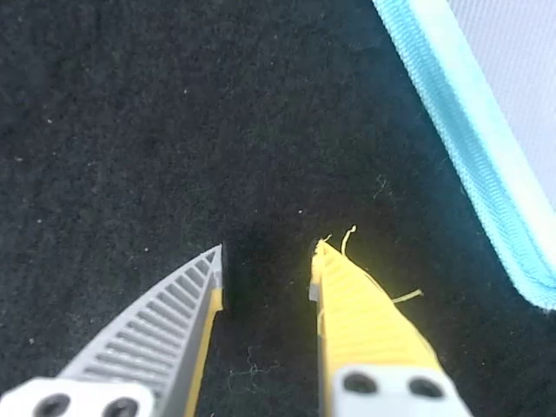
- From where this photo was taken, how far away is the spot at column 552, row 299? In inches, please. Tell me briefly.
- 6.2 inches from the camera.
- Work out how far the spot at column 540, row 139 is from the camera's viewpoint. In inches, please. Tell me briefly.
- It's about 6.2 inches away.
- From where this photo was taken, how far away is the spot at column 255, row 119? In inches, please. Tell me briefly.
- That's 5.7 inches.
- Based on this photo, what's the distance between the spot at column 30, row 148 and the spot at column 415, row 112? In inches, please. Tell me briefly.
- They're about 5.5 inches apart.
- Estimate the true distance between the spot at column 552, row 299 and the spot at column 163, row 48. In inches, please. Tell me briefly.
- They're about 7.0 inches apart.
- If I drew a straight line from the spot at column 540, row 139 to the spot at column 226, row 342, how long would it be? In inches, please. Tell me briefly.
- ~5.8 inches
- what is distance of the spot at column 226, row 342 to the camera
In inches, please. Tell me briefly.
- The camera is 5.8 inches from the spot at column 226, row 342.
